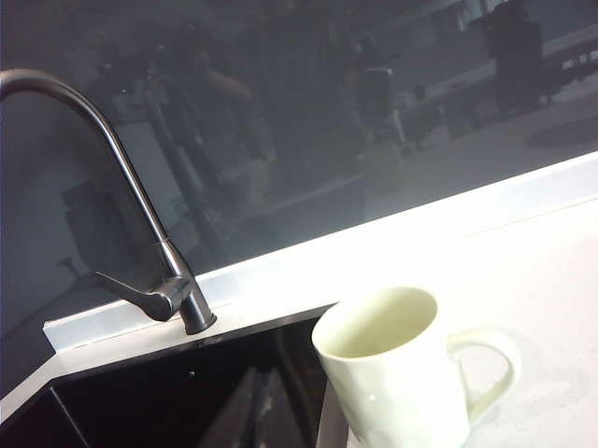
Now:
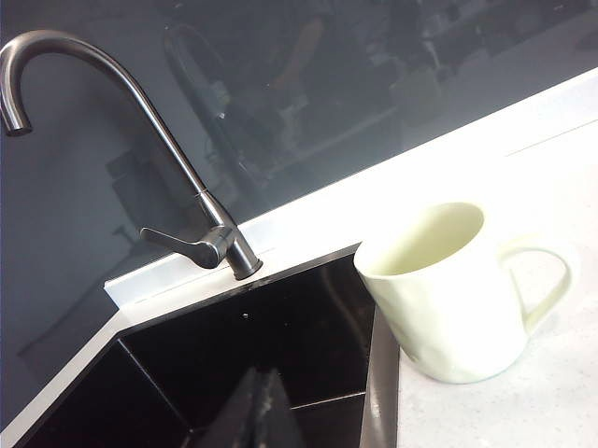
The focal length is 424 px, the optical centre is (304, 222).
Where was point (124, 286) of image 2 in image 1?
[65, 328]
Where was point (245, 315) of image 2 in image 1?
[191, 374]
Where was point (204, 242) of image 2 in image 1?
[158, 293]
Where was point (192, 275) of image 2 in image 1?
[140, 324]
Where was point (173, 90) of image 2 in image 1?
[147, 136]
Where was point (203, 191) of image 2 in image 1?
[164, 241]
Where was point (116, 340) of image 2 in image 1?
[48, 388]
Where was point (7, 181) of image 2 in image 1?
out of view
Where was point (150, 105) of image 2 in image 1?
[122, 150]
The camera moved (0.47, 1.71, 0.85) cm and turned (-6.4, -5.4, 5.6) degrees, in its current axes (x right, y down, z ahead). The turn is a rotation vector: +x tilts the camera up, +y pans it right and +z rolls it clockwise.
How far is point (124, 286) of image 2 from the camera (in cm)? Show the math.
Match in image 1: (65, 328)
Lens distortion: small
Corrected for the turn = (65, 328) rotated by (6.4, 5.4, -5.6) degrees = (128, 295)
Parallax in y = 295 − 286 = 9 px, too small to triangulate
Estimated depth ≈ 80.7 cm
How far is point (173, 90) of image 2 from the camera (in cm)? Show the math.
Match in image 1: (147, 136)
Lens distortion: small
Corrected for the turn = (147, 136) rotated by (6.4, 5.4, -5.6) degrees = (178, 103)
Parallax in y = 103 − 90 = 13 px
Pixels from centre = 103 − 222 = -119 px
Depth = (focal length × move down − pixels from centre × move ahead) ÷ parallax = (424 × 1.71 − (-119) × 0.85) ÷ 13 = (725.04 − (-101.15)) ÷ 13 = 826.19 ÷ 13 = 63.6 cm
